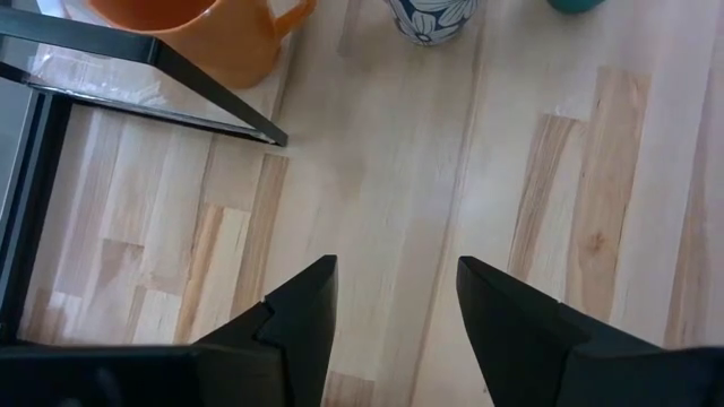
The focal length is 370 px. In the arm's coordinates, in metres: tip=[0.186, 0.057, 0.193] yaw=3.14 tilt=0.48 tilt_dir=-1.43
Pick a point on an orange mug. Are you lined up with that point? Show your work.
Orange mug: pixel (224, 33)
Spot straight below the gripper: (395, 259)
Offset right in the image ≈ -0.091 m
Offset up in the image ≈ 0.124 m
Image right, in the arm's axes = (cos(yaw), sin(yaw)) = (cos(3.14), sin(3.14)) = (-1.000, 0.002)
Image up, in the arm's axes = (-sin(yaw), cos(yaw)) = (-0.002, -1.000)
Move = offset right * image right + offset up * image up = -0.091 * (-1.000, 0.002) + 0.124 * (-0.002, -1.000) = (0.091, -0.124) m
Target = tip + move = (0.186, 0.057) + (0.091, -0.124) = (0.277, -0.067) m
Distance to move = sqrt(0.091^2 + (-0.124)^2) = 0.154 m
Lined up (within 0.02 m)? 0.154 >= 0.02, so no
